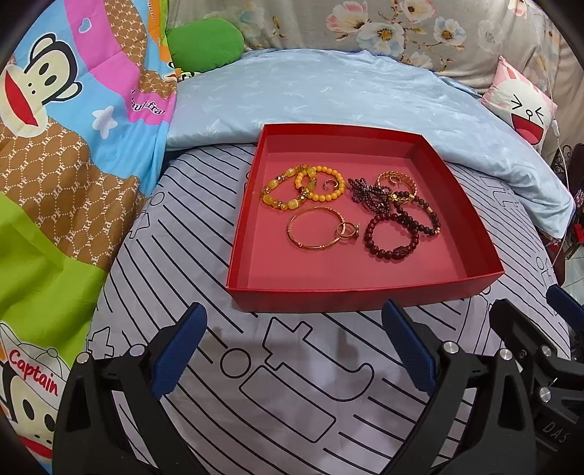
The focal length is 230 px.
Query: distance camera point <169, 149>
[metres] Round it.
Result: 0.33
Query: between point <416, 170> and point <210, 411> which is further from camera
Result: point <416, 170>
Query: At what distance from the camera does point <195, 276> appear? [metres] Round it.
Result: 0.20
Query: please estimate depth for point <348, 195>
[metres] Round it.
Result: 0.26
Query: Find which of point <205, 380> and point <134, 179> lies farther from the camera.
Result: point <134, 179>
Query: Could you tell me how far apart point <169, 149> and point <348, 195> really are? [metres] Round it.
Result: 0.31
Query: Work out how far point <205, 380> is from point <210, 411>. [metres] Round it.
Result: 0.03
